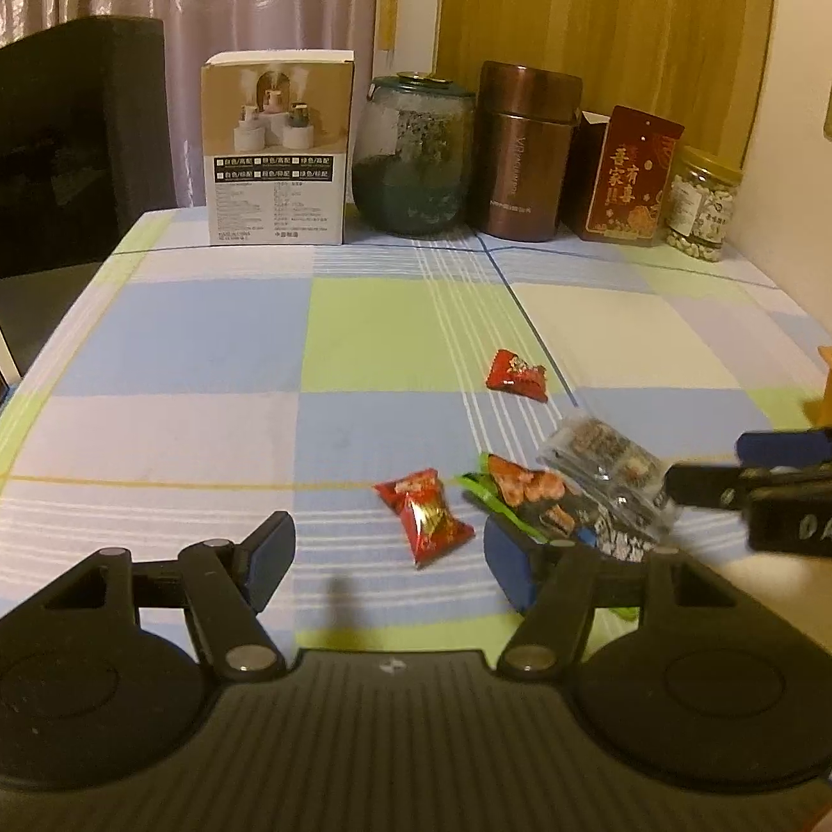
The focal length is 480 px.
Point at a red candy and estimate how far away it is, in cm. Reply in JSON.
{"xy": [512, 374], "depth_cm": 29.8}
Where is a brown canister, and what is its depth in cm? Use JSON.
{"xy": [526, 111], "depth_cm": 39.8}
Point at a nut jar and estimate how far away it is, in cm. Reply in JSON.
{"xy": [704, 186], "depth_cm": 46.4}
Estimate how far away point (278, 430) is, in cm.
25.9
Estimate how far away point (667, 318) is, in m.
0.392
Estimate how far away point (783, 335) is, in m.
0.399
